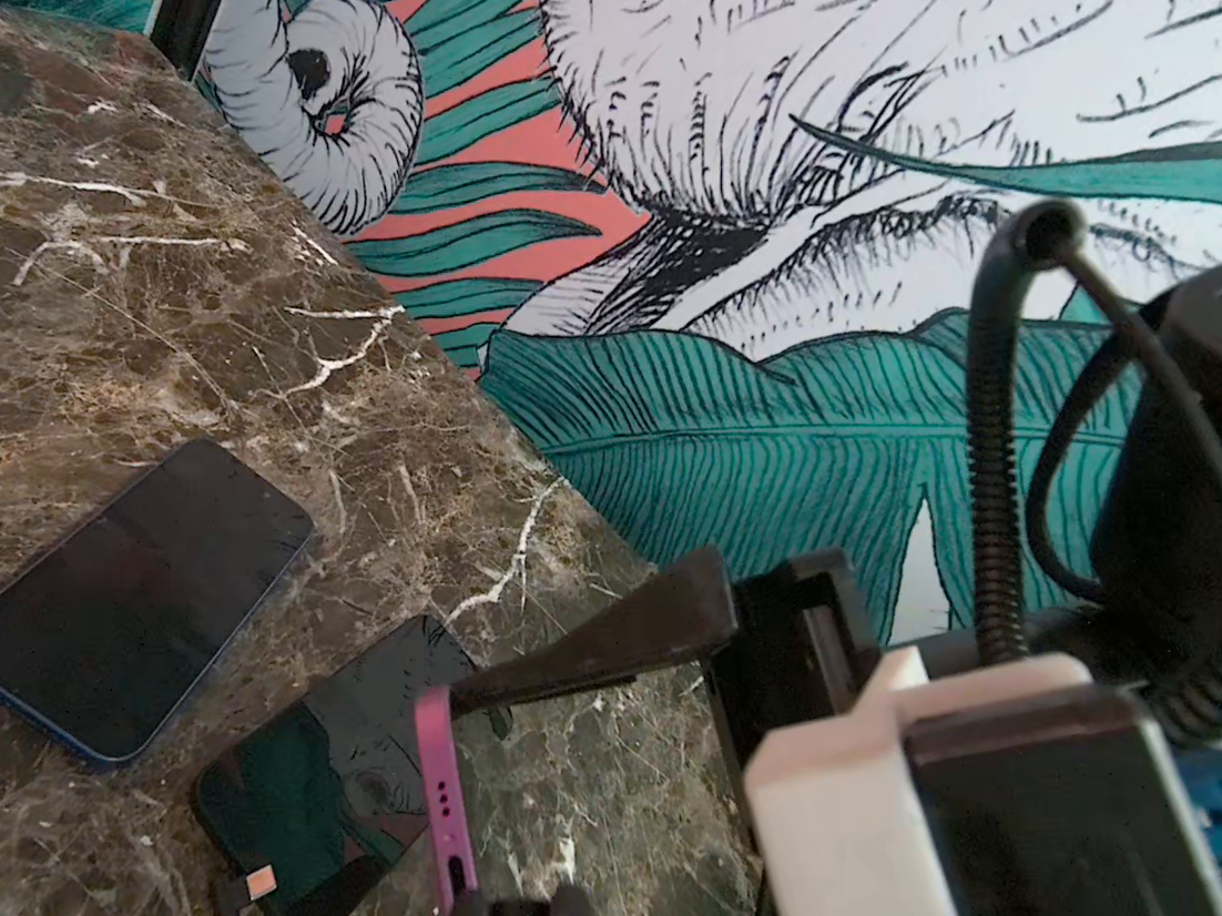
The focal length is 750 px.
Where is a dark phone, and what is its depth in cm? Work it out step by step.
Pixel: (91, 645)
Opposite edges: (64, 538), (217, 656)
Span in pixels = sqrt((217 - 64)**2 + (656 - 538)**2) = 193 px
Real span ~ 7.2 cm
Depth = focal length * real span / span in pixels = 750 * 7.2 / 193 = 28.0 cm
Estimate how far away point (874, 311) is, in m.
0.515
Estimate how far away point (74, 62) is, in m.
0.514
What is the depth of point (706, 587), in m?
0.173
